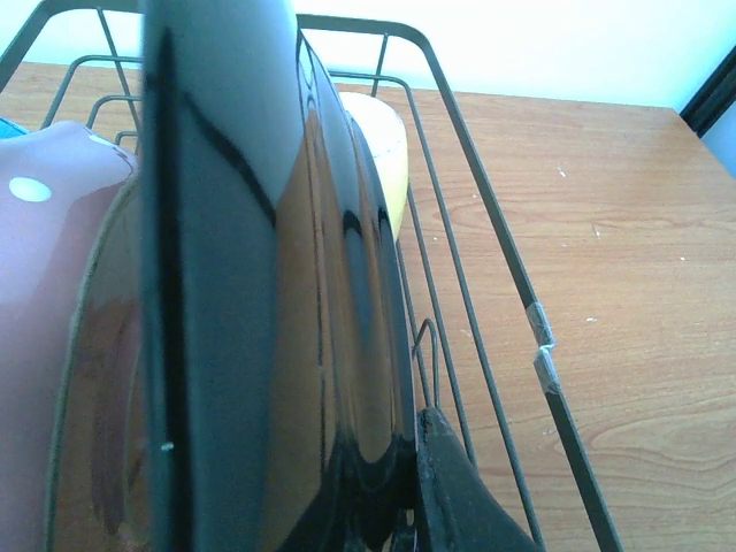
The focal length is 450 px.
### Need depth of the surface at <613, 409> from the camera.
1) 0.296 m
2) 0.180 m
1)

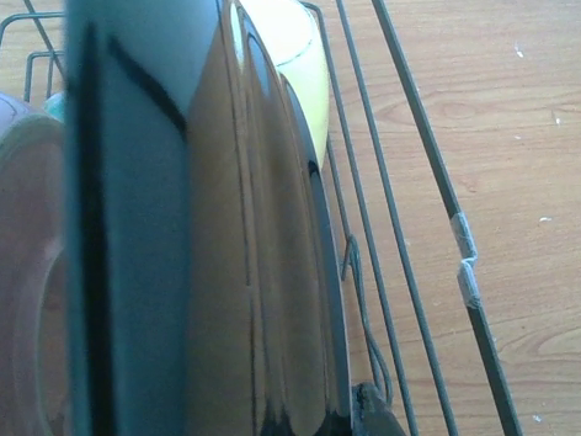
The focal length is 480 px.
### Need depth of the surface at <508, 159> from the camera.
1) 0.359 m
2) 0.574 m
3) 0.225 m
1)

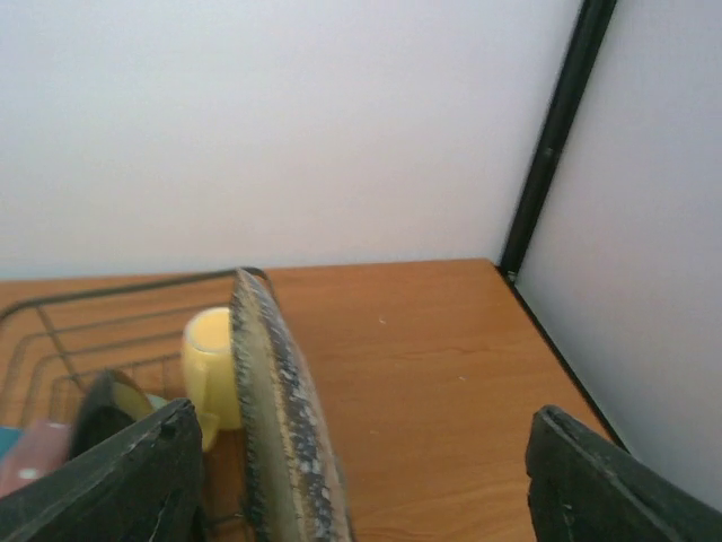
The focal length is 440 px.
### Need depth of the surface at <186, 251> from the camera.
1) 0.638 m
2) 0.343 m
1)

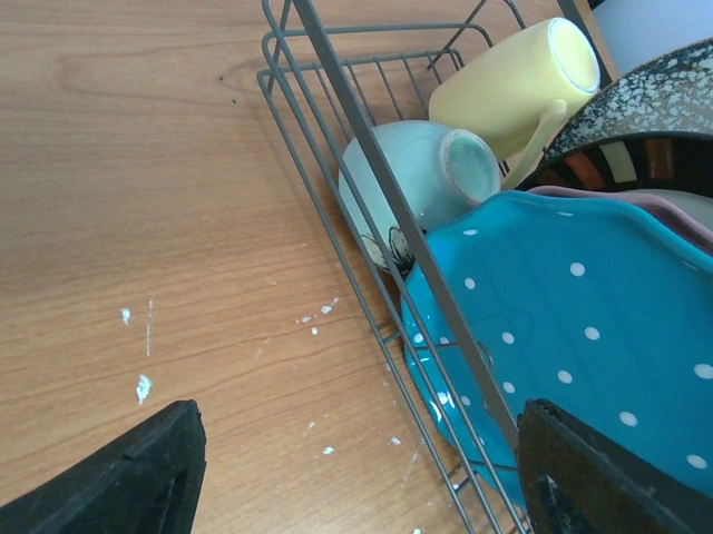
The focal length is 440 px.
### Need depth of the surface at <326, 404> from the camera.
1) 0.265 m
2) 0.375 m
1)

